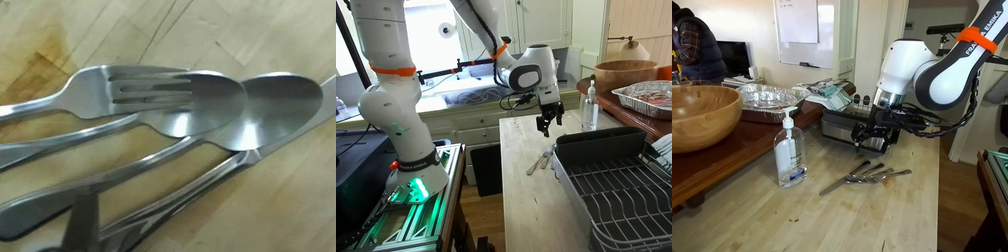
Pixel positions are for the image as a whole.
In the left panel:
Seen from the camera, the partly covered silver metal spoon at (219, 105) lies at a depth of 0.262 m.
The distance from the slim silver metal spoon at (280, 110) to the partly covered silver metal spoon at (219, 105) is 0.037 m.
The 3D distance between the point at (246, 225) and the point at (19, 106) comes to 0.157 m.
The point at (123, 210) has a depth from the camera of 0.276 m.
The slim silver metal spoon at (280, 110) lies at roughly 0.274 m from the camera.
